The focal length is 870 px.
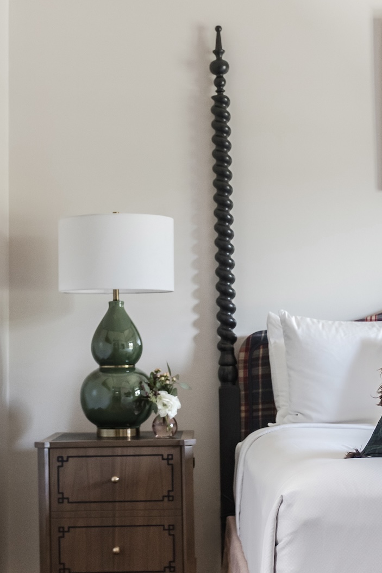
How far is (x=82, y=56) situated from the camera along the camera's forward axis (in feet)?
10.8

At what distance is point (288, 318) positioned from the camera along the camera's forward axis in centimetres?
297

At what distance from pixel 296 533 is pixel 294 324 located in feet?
4.52

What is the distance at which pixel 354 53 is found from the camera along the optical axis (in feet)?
10.8

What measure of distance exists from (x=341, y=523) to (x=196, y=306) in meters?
1.68

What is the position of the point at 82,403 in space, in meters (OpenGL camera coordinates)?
(-0.36, -0.39, -2.89)

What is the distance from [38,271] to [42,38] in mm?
878

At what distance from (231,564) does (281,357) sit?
2.29 feet

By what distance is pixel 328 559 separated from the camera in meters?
1.60

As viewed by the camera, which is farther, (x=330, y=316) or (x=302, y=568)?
(x=330, y=316)

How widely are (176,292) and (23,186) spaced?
0.70m

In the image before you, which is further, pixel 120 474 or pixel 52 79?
pixel 52 79

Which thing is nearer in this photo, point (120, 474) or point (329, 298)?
point (120, 474)

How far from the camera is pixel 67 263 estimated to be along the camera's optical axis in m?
2.84

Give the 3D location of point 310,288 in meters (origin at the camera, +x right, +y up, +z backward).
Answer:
(0.45, -0.01, -3.23)

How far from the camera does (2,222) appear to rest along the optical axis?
10.4 ft

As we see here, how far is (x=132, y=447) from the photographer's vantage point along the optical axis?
2.73 m

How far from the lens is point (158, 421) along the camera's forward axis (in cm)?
286

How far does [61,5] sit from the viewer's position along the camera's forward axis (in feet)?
10.8

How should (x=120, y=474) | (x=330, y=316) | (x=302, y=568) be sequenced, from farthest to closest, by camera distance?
(x=330, y=316)
(x=120, y=474)
(x=302, y=568)

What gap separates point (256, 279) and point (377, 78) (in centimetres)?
89

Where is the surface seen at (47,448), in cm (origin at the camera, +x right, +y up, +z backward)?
(-45, -51, -274)

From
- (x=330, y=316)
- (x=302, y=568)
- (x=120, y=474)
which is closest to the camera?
(x=302, y=568)
